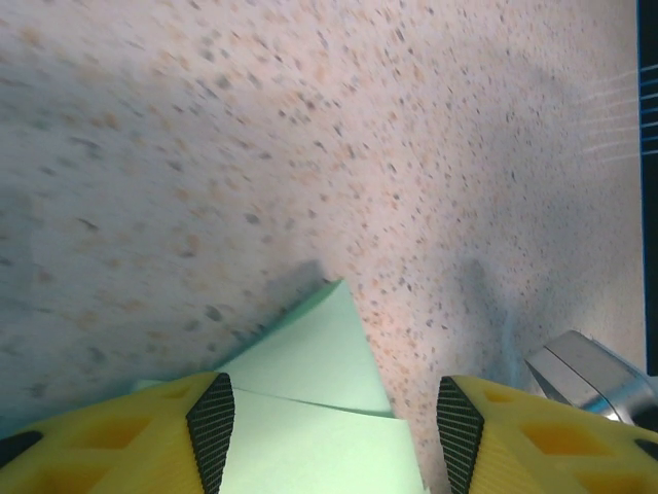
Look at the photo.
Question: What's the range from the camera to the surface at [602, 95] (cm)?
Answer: 36.9 cm.

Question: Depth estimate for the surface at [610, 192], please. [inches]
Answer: 15.2 in.

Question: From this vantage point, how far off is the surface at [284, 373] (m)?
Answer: 0.114 m.

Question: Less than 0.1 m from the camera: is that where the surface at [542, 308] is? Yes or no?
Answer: No.

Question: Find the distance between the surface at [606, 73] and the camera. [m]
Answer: 0.378 m.

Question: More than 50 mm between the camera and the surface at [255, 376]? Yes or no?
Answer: Yes.

